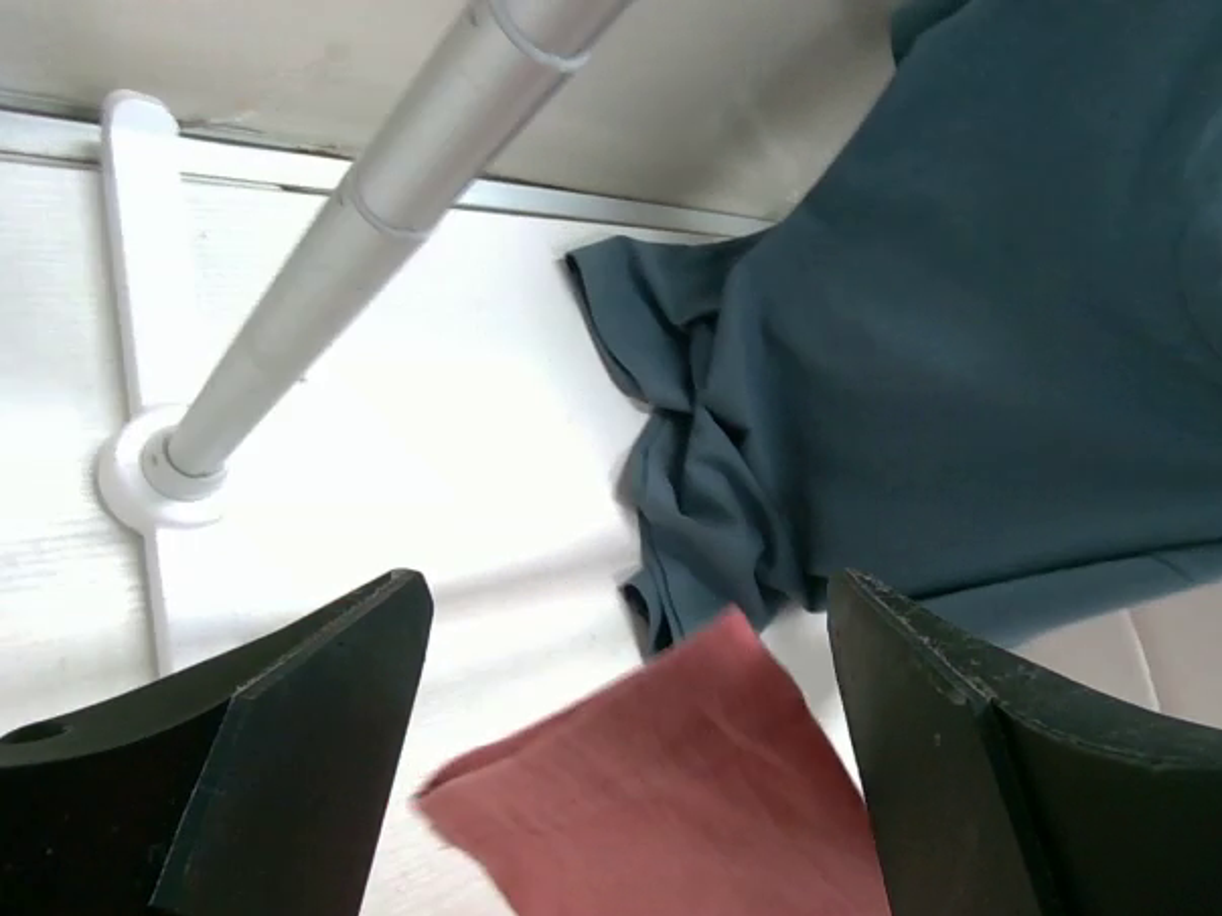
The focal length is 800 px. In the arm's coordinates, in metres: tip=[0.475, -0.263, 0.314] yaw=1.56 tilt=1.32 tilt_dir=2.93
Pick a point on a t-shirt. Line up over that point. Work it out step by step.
T-shirt: pixel (979, 384)
Spot straight below the gripper: (245, 712)
Gap right in the picture ≈ 0.329 m
Gap up in the picture ≈ 0.195 m
Picture right, in the arm's axes = (cos(yaw), sin(yaw)) = (cos(1.56), sin(1.56)) = (0.011, 1.000)
Picture up, in the arm's axes = (-sin(yaw), cos(yaw)) = (-1.000, 0.011)
Move = gap right × picture right + gap up × picture up = 0.329 × (0.011, 1.000) + 0.195 × (-1.000, 0.011) = (-0.191, 0.331) m
Goal = tip + move = (0.475, -0.263) + (-0.191, 0.331) = (0.284, 0.068) m
Distance to move = √((-0.191)² + 0.331²) = 0.382 m
Lined up already (within 0.02 m)? 0.382 ≥ 0.02, so no
